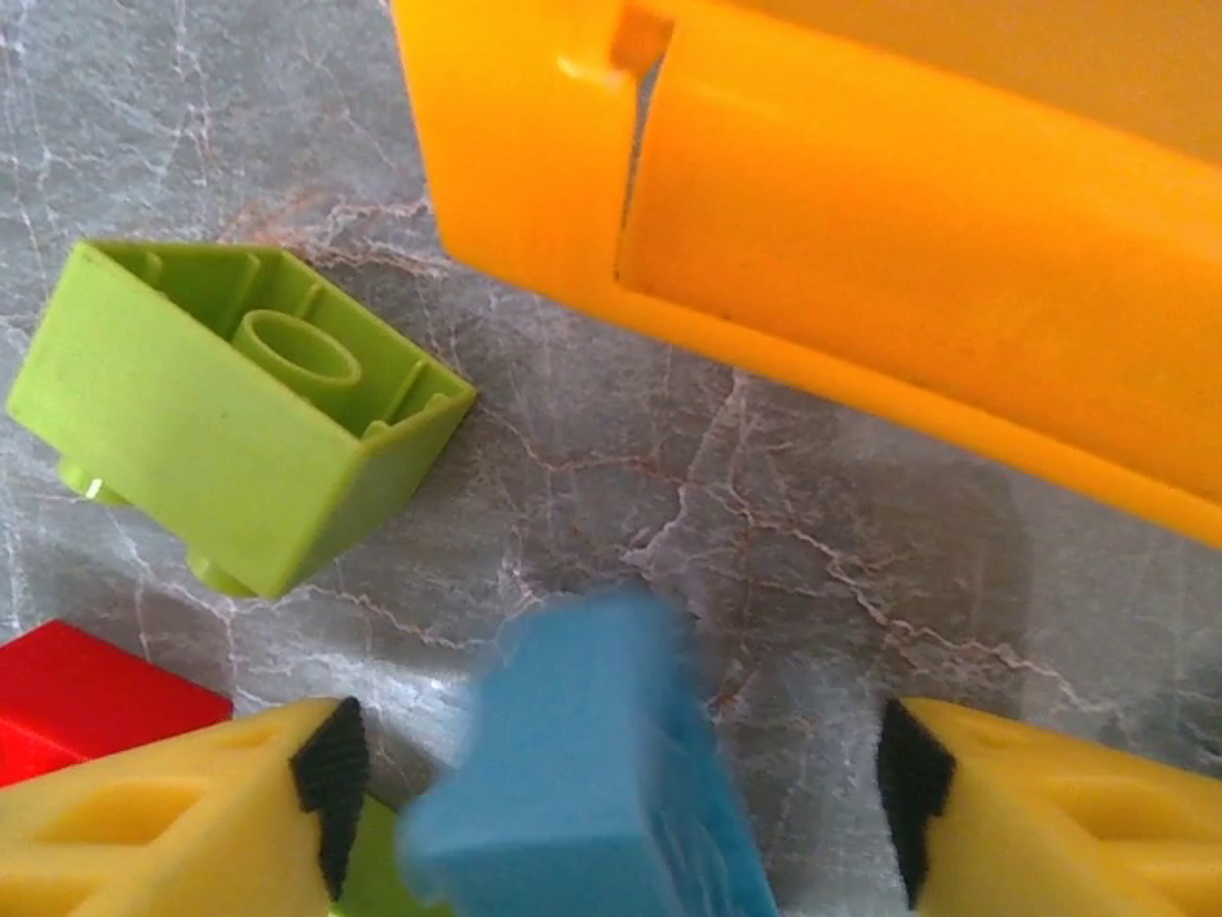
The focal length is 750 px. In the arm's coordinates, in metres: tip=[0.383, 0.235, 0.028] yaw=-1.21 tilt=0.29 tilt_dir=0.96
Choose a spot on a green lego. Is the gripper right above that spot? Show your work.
Green lego: at (214, 390)
Spot straight below the gripper: (621, 733)
Gap right in the image ≈ -0.033 m
Gap up in the image ≈ 0.046 m
Image right, in the arm's axes = (cos(yaw), sin(yaw)) = (cos(-1.21), sin(-1.21)) = (0.353, -0.936)
Image up, in the arm's axes = (-sin(yaw), cos(yaw)) = (0.936, 0.353)
Move = gap right × image right + gap up × image up = -0.033 × (0.353, -0.936) + 0.046 × (0.936, 0.353) = (0.031, 0.047) m
New position = tip + move = (0.383, 0.235) + (0.031, 0.047) = (0.414, 0.282) m
Length of the move = √(0.031² + 0.047²) = 0.056 m
Lined up (within 0.02 m)? 0.056 ≥ 0.02, so no
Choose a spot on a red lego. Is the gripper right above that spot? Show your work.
Red lego: at (79, 698)
Spot straight below the gripper: (621, 733)
Gap right in the image ≈ -0.076 m
Gap up in the image ≈ 0.000 m
Image right, in the arm's axes = (cos(yaw), sin(yaw)) = (cos(-1.21), sin(-1.21)) = (0.353, -0.936)
Image up, in the arm's axes = (-sin(yaw), cos(yaw)) = (0.936, 0.353)
Move = gap right × image right + gap up × image up = -0.076 × (0.353, -0.936) + 0.000 × (0.936, 0.353) = (-0.027, 0.071) m
New position = tip + move = (0.383, 0.235) + (-0.027, 0.071) = (0.356, 0.306) m
Length of the move = √((-0.027)² + 0.071²) = 0.076 m
Lined up (within 0.02 m)? 0.076 ≥ 0.02, so no
